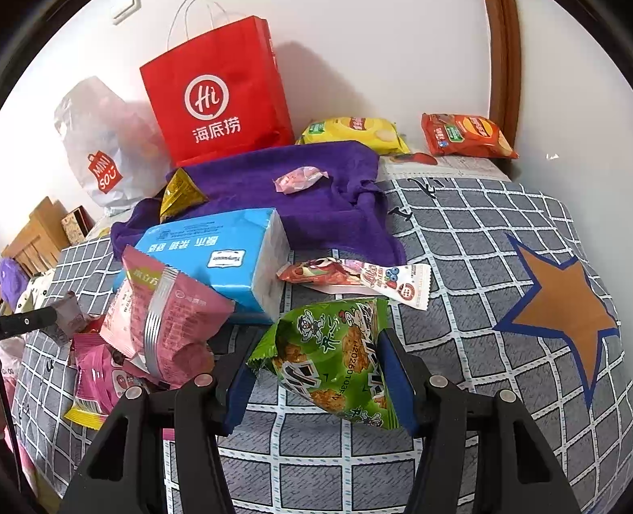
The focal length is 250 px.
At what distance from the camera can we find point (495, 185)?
277 mm

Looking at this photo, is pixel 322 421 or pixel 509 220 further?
pixel 509 220

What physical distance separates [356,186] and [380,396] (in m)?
0.197

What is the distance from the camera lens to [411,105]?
16.63 inches

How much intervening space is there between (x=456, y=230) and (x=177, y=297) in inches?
10.06

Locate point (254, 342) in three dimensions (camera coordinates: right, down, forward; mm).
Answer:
(-27, 37, 99)

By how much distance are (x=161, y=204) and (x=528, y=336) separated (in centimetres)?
46.0

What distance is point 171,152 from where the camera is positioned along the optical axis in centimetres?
39.2

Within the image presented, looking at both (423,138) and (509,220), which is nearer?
(509,220)

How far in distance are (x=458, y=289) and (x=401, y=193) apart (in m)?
0.146

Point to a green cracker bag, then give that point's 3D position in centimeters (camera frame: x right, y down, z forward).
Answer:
(332, 358), at (0.6, 4.1, 9.4)

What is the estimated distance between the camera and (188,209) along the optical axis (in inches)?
13.34

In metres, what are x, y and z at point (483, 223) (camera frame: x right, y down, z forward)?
(0.188, -0.041, 0.233)

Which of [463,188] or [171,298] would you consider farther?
[463,188]

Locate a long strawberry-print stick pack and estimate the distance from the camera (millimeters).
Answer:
[356,276], 191 millimeters

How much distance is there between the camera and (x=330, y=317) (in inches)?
3.96

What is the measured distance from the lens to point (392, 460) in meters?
0.101

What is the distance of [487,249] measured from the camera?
0.206 meters

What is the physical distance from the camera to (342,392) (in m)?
0.094
